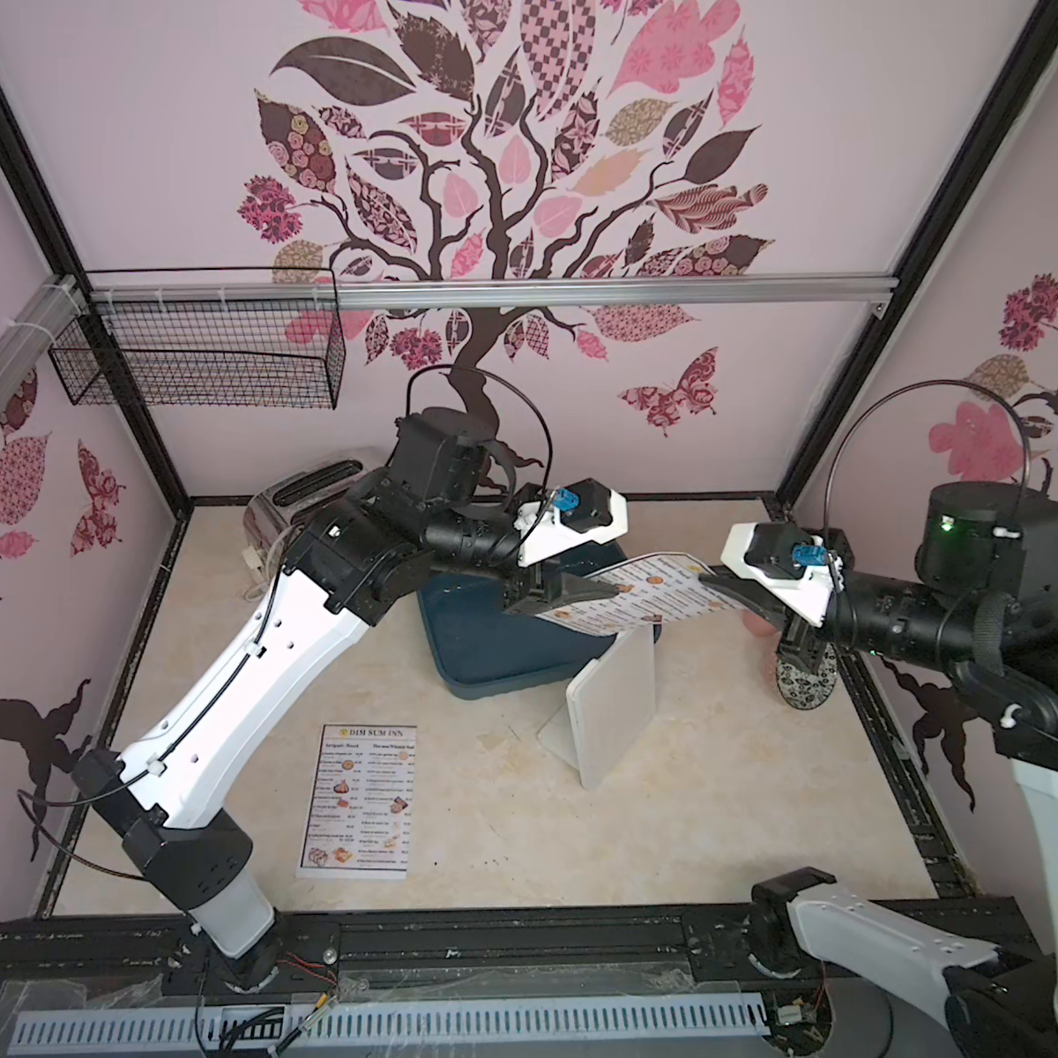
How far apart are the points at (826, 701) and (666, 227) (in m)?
0.724
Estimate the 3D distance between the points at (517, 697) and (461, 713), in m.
0.088
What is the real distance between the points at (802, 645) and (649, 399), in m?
0.770
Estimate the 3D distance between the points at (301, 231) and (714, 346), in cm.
67.3
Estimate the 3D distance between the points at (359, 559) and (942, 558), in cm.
37.0
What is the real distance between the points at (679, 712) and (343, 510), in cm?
68.5
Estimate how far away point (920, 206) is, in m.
0.883
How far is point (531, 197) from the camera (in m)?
0.865
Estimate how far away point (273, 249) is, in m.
0.905
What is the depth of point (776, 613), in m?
0.475
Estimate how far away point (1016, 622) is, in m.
0.373
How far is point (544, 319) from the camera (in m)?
1.016
